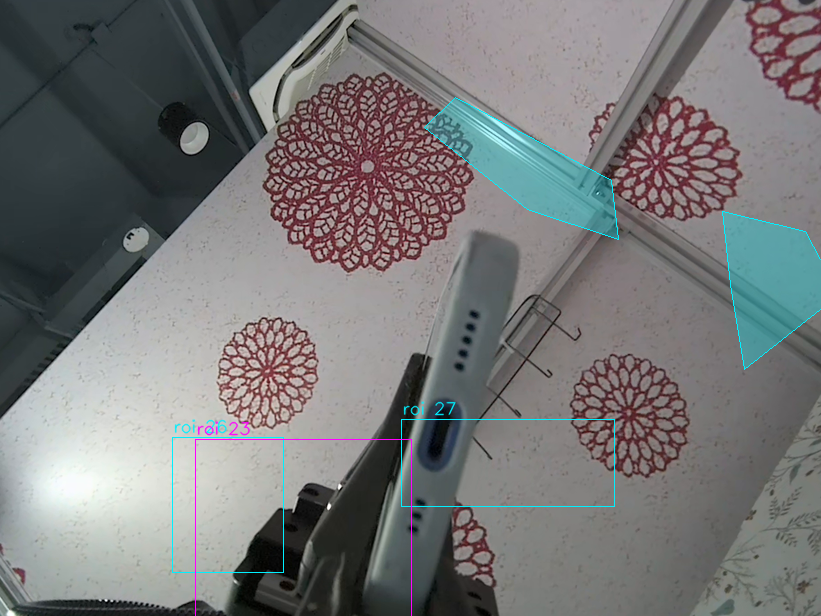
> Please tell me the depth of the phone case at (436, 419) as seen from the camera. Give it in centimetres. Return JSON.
{"result_cm": 8.3}
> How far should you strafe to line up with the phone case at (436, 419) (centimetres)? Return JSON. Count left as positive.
{"left_cm": -1.0}
